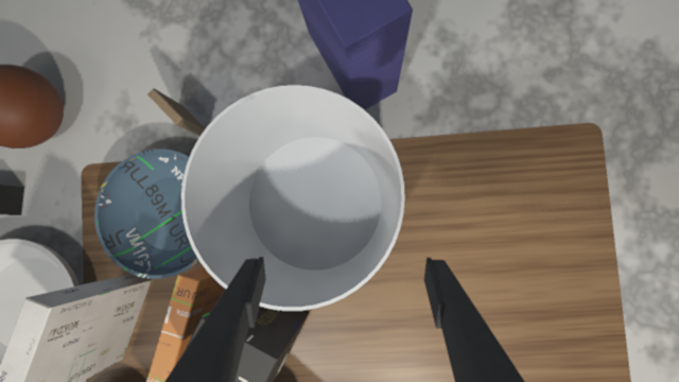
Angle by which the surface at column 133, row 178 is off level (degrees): 47
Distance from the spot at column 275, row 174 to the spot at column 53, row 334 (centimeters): 18.1
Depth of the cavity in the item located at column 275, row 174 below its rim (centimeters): 10.1
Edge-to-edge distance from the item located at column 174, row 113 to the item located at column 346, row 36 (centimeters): 11.6
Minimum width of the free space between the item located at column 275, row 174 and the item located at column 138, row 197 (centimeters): 1.2
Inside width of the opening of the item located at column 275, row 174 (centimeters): 12.6
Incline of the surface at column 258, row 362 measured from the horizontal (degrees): 0
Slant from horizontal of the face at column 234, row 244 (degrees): 84
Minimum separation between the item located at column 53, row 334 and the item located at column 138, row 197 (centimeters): 0.8
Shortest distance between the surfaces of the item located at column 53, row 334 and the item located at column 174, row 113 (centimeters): 12.8
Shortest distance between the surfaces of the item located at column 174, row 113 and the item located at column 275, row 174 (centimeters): 5.0
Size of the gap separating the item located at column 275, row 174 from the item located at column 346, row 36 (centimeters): 1.6
